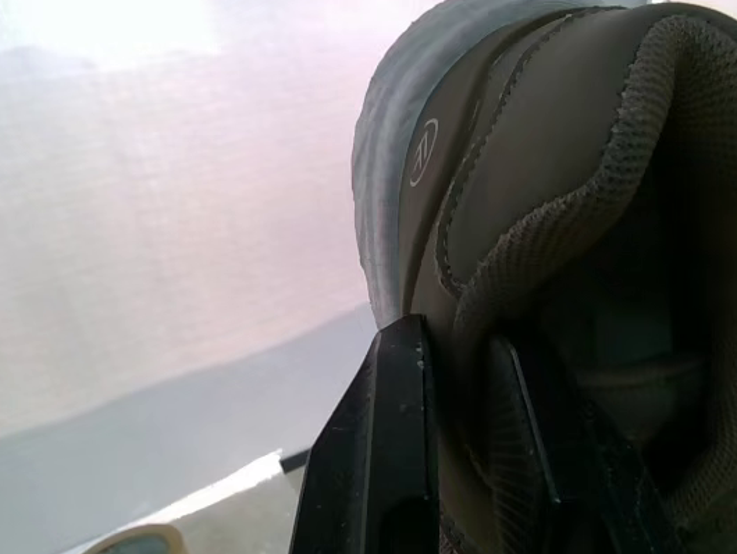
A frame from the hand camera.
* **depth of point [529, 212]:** 0.068 m.
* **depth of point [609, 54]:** 0.067 m.
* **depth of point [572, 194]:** 0.064 m.
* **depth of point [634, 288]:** 0.086 m.
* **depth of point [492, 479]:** 0.077 m.
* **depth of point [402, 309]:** 0.108 m.
